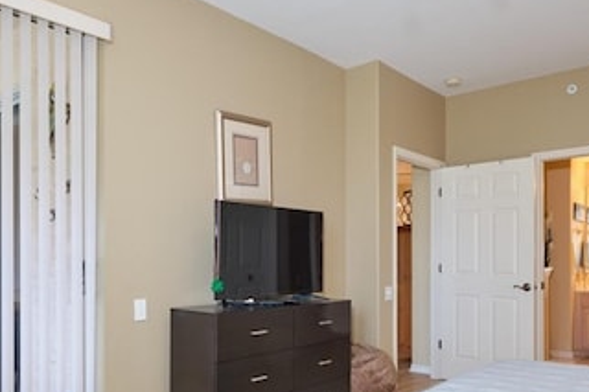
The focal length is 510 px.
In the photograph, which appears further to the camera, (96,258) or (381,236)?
(381,236)

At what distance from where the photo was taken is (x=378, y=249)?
4.26 metres

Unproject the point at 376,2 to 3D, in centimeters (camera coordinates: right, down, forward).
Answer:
(55, -123, 347)

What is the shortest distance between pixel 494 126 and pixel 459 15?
5.64 ft

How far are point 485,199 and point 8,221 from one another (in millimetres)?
3982

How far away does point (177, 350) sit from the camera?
286cm

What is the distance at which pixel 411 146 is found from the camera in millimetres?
4778

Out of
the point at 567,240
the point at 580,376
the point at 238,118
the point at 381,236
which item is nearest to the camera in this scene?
the point at 580,376

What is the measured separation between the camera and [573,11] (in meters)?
3.51

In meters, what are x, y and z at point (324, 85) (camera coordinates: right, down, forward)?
(0.27, -0.89, 4.36)

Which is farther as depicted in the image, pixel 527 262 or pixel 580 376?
pixel 527 262

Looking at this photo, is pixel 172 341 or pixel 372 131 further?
pixel 372 131

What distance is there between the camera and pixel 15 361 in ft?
7.97

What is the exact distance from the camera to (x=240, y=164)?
348cm

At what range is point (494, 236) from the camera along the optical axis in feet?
15.5

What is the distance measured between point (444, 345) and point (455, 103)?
2.47 m

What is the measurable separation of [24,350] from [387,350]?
112 inches

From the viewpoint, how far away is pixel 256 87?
3719 millimetres

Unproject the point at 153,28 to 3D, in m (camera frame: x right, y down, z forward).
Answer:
(-0.80, -0.95, 3.14)

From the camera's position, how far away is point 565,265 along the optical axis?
586cm

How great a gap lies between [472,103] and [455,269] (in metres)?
1.68

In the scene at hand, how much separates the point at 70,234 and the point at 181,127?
0.92 m

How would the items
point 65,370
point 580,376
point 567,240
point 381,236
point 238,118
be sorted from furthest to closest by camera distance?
point 567,240 → point 381,236 → point 238,118 → point 65,370 → point 580,376
